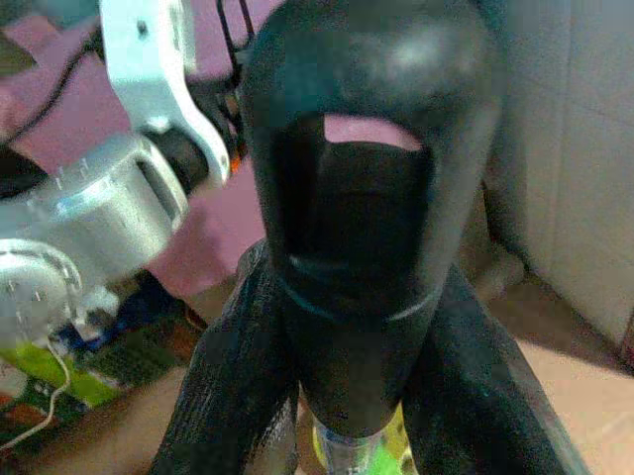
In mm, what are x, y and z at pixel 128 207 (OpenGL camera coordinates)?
(-89, 12, -191)

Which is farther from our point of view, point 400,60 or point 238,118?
point 238,118

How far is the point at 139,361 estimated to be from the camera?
91.1 centimetres

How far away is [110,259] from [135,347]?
77.3 centimetres

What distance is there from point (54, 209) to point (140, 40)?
0.091 meters

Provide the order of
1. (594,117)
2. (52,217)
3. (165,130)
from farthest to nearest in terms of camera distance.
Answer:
(594,117), (165,130), (52,217)

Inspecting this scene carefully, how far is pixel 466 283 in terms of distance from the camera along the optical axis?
0.073 meters

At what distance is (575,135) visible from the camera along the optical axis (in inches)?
22.02

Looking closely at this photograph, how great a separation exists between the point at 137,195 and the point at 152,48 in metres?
0.073

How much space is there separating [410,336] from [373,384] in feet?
0.042

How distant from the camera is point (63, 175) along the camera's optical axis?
0.617ft

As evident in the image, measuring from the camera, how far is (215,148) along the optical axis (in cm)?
22.6

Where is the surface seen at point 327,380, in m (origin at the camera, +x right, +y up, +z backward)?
(0.002, -0.025, -0.067)

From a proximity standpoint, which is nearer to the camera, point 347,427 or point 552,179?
point 347,427

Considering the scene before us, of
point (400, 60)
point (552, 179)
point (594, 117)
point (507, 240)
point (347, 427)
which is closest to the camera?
point (400, 60)

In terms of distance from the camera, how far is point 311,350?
62mm

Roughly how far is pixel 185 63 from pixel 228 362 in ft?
0.637

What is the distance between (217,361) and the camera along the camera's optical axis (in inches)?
2.42

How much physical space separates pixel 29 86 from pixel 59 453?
35.01 inches

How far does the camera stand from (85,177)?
185 millimetres

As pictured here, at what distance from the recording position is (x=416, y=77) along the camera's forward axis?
2.22 inches

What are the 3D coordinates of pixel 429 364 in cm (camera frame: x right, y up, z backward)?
(1.8, -2.1, -6.4)
